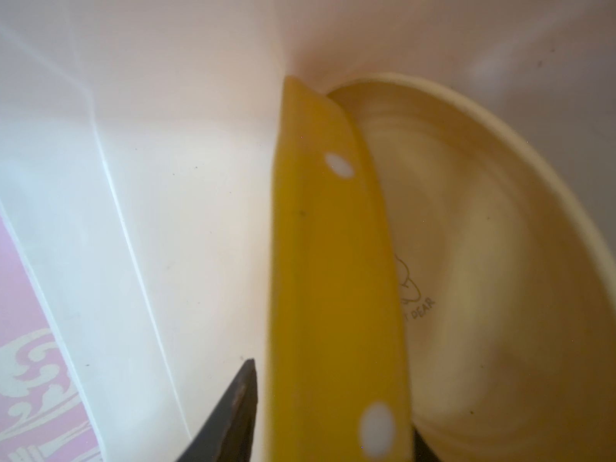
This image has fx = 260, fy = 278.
- distance pixel (92, 413) to pixel (71, 155) (cm): 15
- range pixel (52, 164) to pixel (89, 310) (cm): 8
- pixel (186, 300) z distance from camera (cm): 18
- pixel (89, 310) depth (from camera) (cm): 16
- pixel (71, 155) distance to camera (cm): 13
- lens-to-pixel (142, 397) distance (cm): 18
- distance from pixel (239, 272) to pixel (186, 300) (cm): 4
- pixel (92, 413) z-depth (cm): 17
